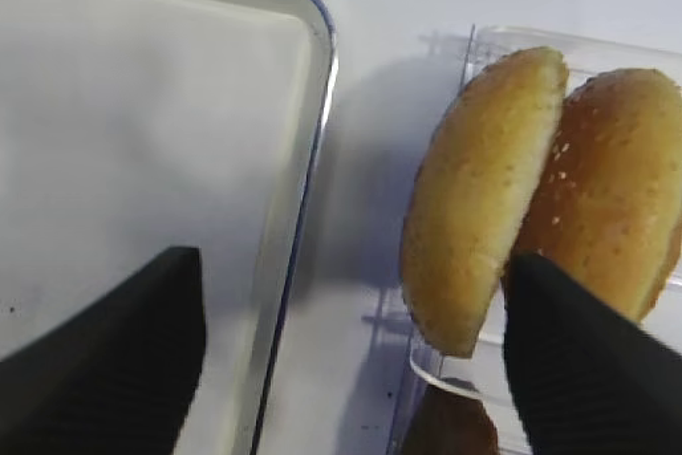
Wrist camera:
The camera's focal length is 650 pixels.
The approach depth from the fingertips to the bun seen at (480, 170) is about 4.1 centimetres.
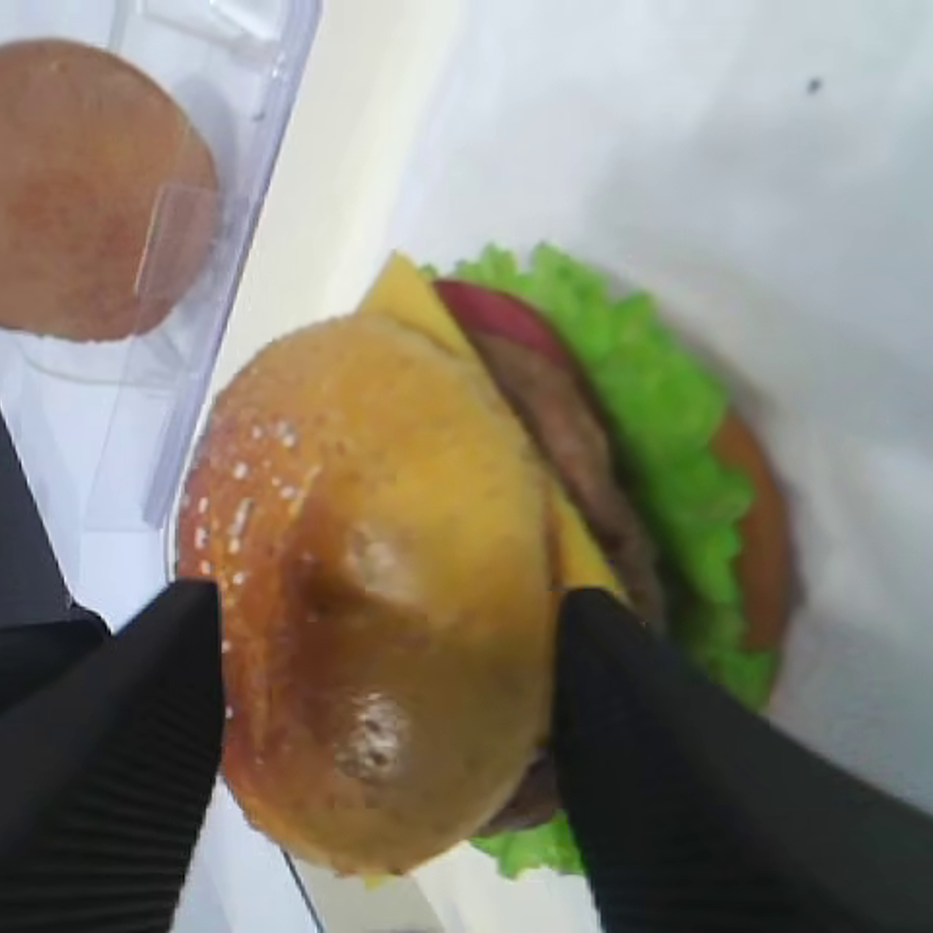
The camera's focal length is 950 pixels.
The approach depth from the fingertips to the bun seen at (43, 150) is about 19.8 centimetres.
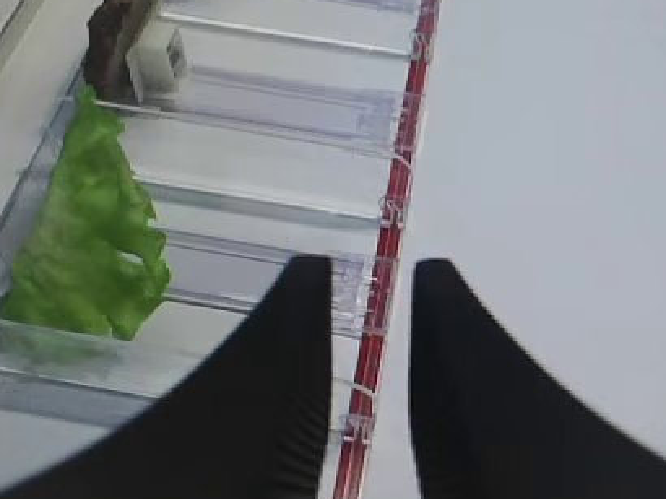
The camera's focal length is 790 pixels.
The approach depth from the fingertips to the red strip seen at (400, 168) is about 28.2 centimetres.
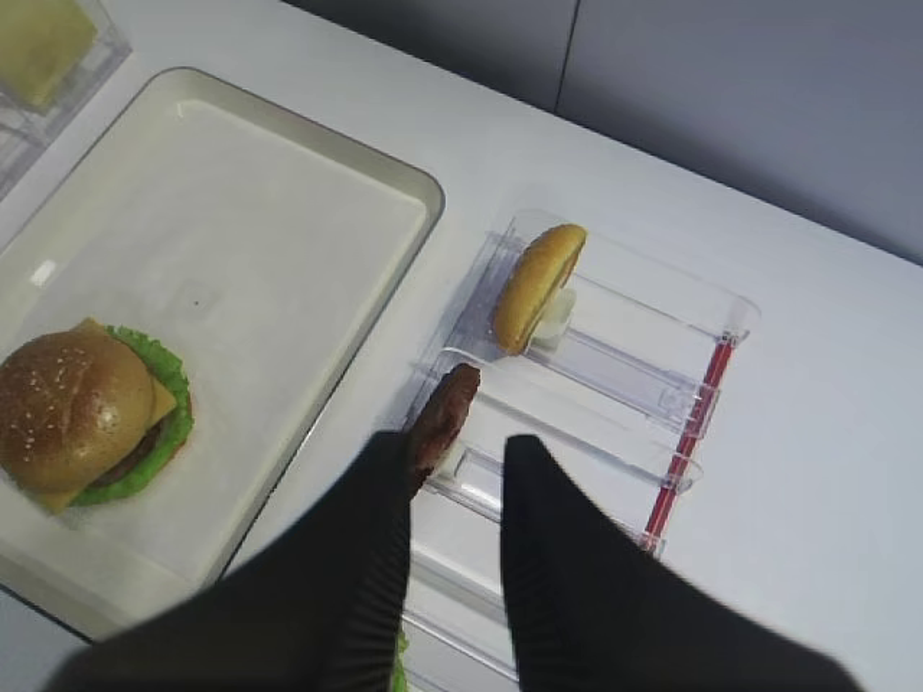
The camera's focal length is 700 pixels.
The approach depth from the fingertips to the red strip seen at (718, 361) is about 35.0 centimetres.
